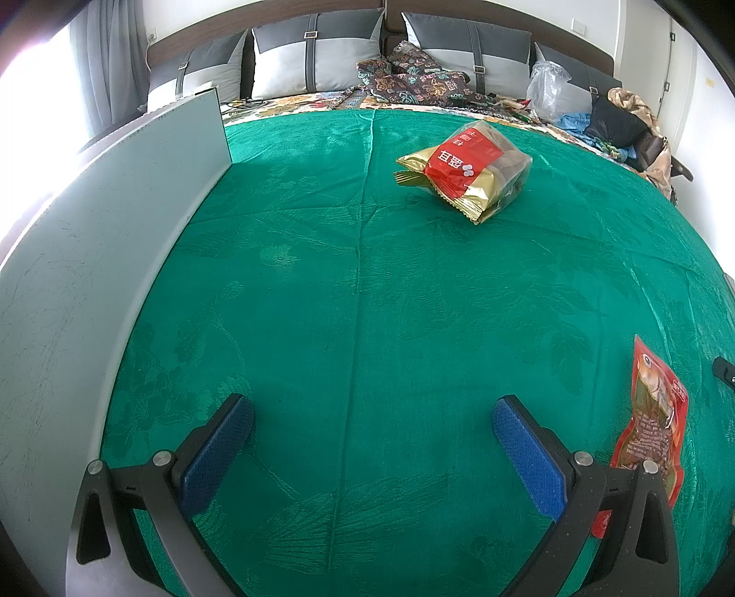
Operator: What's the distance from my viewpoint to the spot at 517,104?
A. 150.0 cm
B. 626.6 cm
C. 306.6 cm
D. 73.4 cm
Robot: D.
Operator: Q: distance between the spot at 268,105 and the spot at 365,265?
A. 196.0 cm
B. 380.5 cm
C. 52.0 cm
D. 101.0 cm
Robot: D.
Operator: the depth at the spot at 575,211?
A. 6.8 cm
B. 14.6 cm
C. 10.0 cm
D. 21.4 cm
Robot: D.
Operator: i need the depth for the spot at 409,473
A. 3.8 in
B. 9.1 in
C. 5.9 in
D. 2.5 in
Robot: A.
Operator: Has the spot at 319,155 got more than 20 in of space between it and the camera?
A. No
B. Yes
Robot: A.
